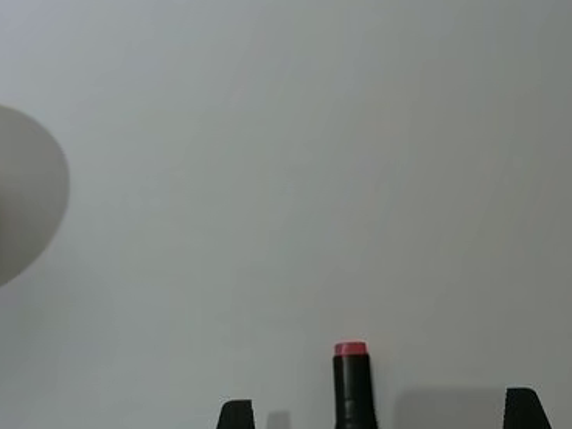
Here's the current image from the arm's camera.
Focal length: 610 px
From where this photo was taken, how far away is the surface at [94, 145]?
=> 318 mm
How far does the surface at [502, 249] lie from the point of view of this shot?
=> 293 mm
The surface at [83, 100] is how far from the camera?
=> 329 mm
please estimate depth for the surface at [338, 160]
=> 313 mm
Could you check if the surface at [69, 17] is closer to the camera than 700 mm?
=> yep
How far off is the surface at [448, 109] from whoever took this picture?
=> 326 mm
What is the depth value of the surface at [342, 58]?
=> 340 mm
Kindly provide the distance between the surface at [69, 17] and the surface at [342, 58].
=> 149 mm
